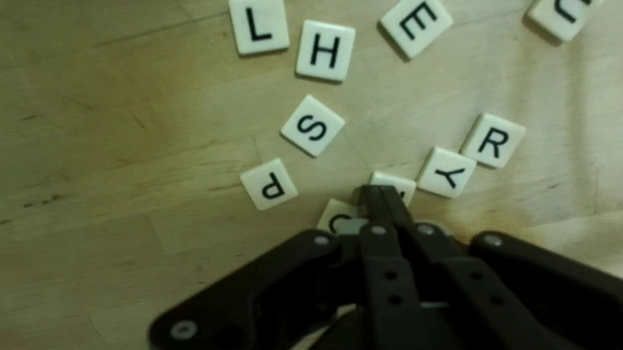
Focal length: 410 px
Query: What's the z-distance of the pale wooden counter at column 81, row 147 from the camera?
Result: 0.164 m
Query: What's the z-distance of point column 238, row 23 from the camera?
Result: 0.141 m
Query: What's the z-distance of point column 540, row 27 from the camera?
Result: 0.148 m
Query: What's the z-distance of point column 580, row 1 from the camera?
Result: 0.141 m
